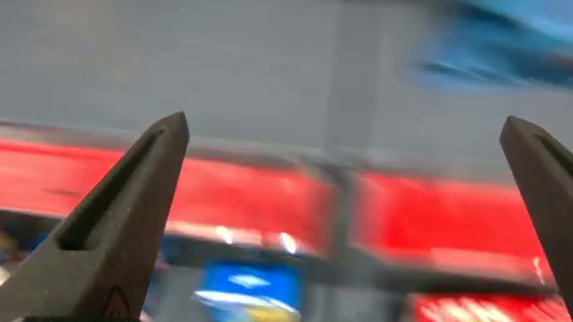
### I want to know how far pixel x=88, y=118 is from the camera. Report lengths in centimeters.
I'd estimate 22.6 centimeters.

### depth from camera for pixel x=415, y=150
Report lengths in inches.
7.8 inches from the camera.

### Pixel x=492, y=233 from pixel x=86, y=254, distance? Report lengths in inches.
Straight line: 7.4 inches.

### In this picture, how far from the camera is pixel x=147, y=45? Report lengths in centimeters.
Close to 26.0 centimeters.

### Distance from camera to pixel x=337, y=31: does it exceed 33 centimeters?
no

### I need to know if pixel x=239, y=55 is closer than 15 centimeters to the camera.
no

